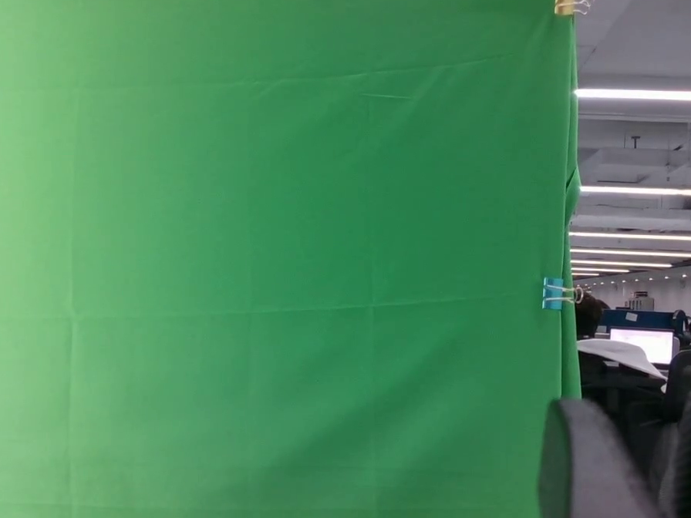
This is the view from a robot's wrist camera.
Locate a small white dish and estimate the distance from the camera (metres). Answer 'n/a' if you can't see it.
n/a

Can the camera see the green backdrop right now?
yes

